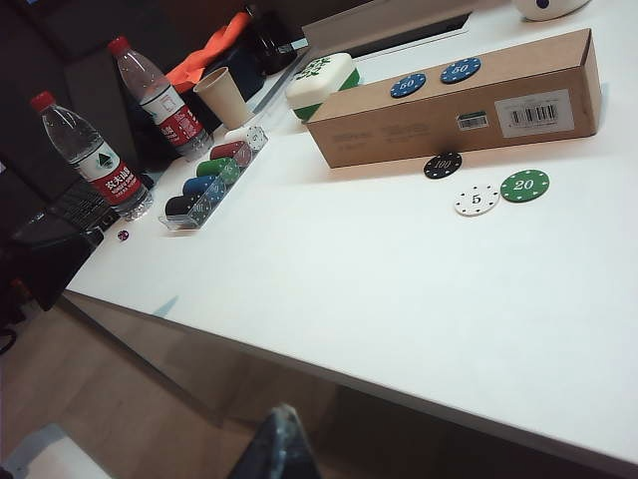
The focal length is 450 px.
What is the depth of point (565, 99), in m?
0.379
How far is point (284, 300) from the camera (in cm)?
43.3
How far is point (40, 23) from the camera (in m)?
2.408
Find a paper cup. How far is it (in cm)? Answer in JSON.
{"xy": [223, 97], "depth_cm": 81.9}
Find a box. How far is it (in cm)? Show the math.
Position in the image: (459, 100)
Edge pixels: (318, 148), (598, 79)
Size in the image = √((598 − 318)² + (148 − 79)²) = 288 px
Actual size ≈ 29.3 cm
Depth = focal length × actual size ÷ size in the image = 450 × 29.3 ÷ 288 = 45.8 cm
